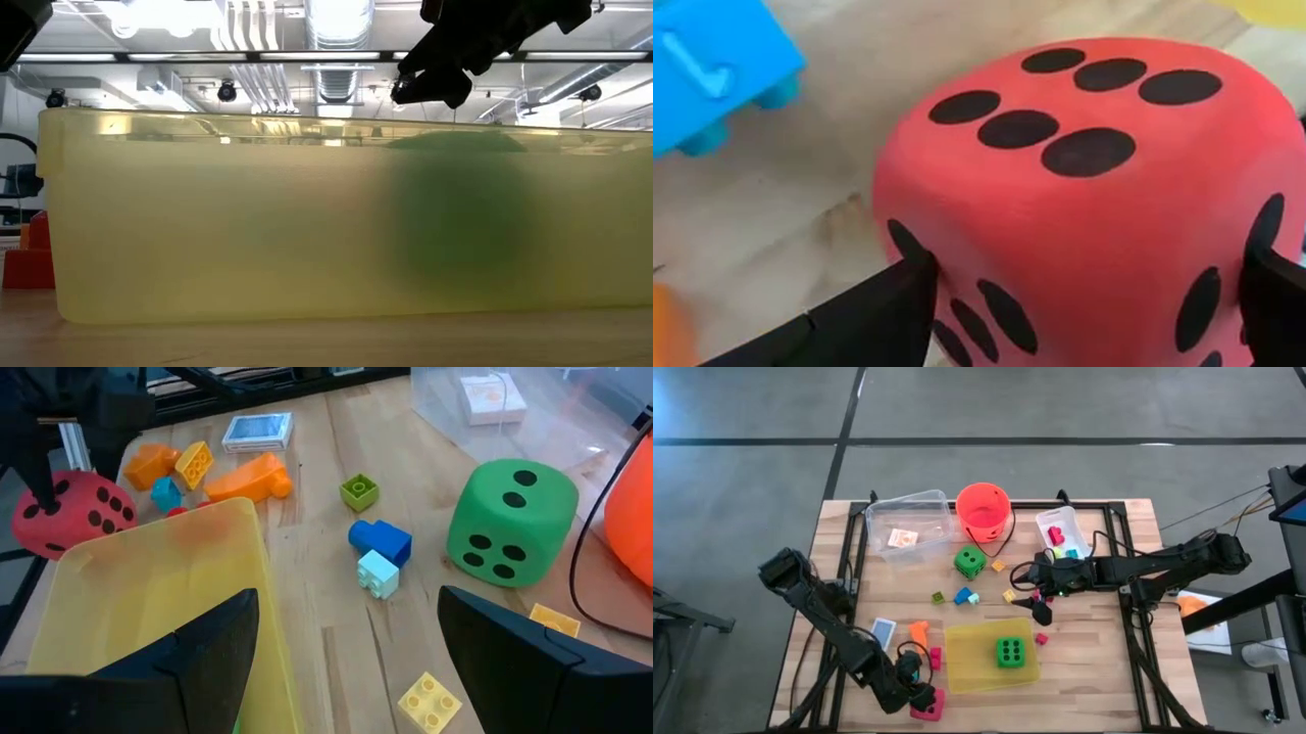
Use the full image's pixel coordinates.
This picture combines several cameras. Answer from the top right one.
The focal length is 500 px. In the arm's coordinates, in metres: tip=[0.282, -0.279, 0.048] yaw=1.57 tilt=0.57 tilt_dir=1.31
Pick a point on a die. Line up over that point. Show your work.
Die: pixel (1099, 207)
Where the gripper would land: (1085, 269)
Gap right in the picture ≈ -0.010 m (as if seen from straight overhead; perspective puts the point's pixel right of the landing spot)
Gap up in the picture ≈ 0.027 m
Picture right, in the arm's axes = (cos(yaw), sin(yaw)) = (cos(1.57), sin(1.57)) = (0.001, 1.000)
Picture up, in the arm's axes = (-sin(yaw), cos(yaw)) = (-1.000, 0.001)
Move = gap right · picture right + gap up · picture up = -0.010 · (0.001, 1.000) + 0.027 · (-1.000, 0.001) = (-0.027, -0.010) m
New position = tip + move = (0.282, -0.279) + (-0.027, -0.010) = (0.255, -0.289) m
Distance to move = √((-0.027)² + (-0.010)²) = 0.029 m
Lined up before moving (within 0.02 m)? 0.029 ≥ 0.02, so no
